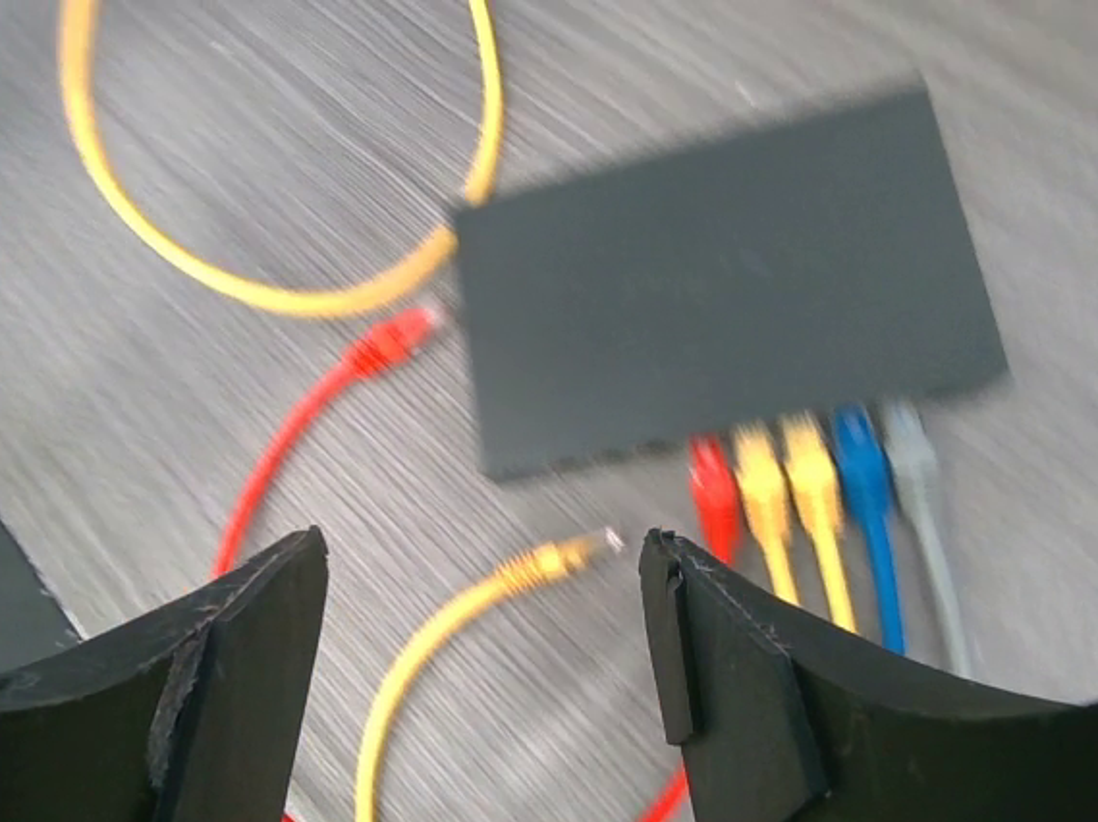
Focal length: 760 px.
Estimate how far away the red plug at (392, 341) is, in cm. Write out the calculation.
Actual size ≈ 4.1 cm
Endpoints: (345, 364), (443, 318)
Size in pixels = √((443 - 345)² + (364 - 318)²) = 108 px
Distance = focal length × actual size / size in pixels = 760 × 4.1 / 108 = 28.9 cm
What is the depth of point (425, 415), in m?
0.28
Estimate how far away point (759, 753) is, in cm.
9.0
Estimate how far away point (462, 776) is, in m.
0.26
